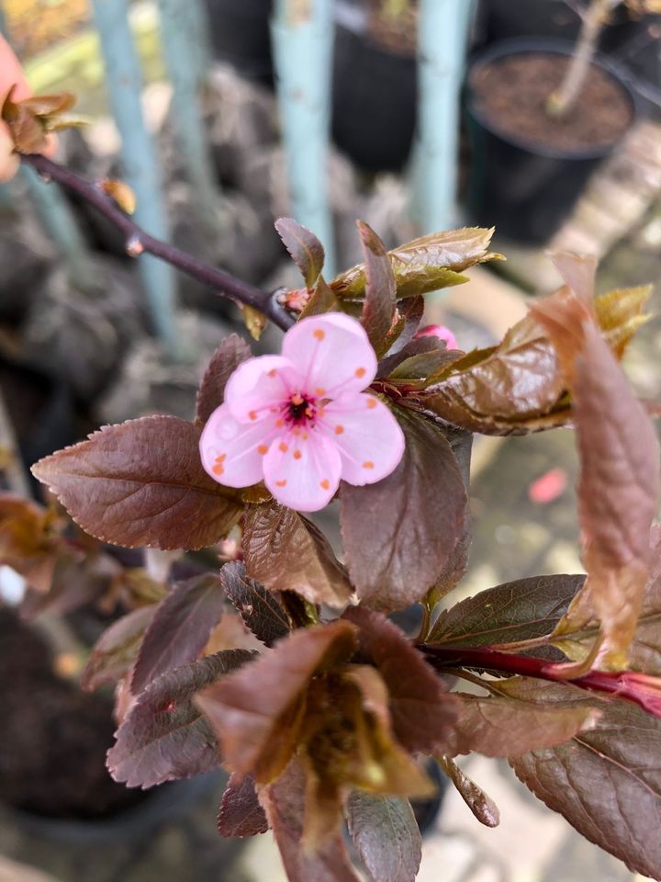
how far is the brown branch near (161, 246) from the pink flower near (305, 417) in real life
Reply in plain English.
About 4.4 cm.
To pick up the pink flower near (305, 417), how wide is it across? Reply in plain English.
2.2 cm or so.
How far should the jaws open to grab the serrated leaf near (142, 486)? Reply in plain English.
It measures about 1.6 cm.
